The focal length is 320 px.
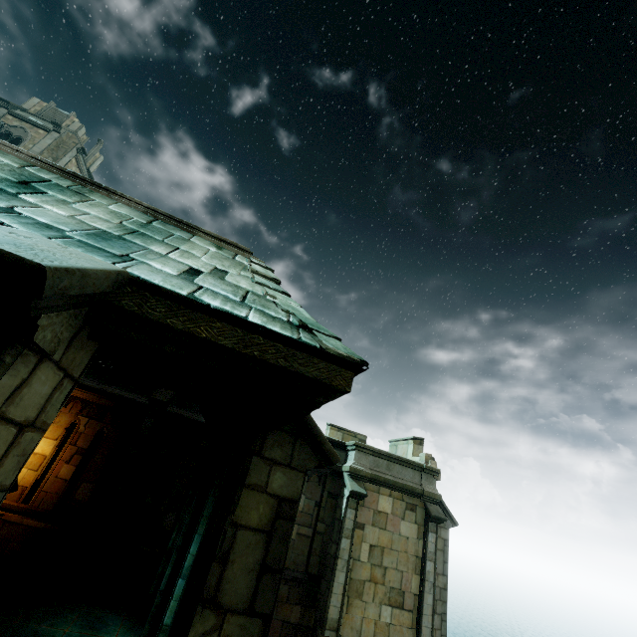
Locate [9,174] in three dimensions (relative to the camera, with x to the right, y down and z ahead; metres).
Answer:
(-2.90, -1.35, 2.99)

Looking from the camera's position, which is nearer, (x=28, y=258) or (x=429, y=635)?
(x=28, y=258)

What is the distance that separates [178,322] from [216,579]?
2834 millimetres

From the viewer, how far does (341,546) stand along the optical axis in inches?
457

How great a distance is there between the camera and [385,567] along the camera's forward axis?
1197 cm

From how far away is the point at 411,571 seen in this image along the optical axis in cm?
1223

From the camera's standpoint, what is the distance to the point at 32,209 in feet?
8.42

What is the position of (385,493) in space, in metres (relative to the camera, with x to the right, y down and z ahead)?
(2.76, 7.18, 13.09)

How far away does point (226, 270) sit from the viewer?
3326 mm

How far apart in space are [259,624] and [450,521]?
13164 mm

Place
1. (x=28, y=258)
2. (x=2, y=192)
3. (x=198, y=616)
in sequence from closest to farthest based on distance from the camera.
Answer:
(x=28, y=258)
(x=2, y=192)
(x=198, y=616)

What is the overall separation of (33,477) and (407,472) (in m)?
13.7

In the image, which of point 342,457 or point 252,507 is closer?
point 252,507

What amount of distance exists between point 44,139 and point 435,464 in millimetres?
38658

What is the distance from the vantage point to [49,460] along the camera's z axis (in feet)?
35.0

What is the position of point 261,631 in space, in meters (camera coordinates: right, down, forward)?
(-0.58, 3.17, 3.23)

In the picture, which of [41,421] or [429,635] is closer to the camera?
[41,421]

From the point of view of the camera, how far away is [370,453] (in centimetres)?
1346

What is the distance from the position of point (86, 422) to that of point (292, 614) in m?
9.96

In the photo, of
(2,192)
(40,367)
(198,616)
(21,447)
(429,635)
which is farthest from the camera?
(429,635)

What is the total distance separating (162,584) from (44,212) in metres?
6.54

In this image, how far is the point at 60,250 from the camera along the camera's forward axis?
6.32 feet

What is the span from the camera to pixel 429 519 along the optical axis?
42.4 feet
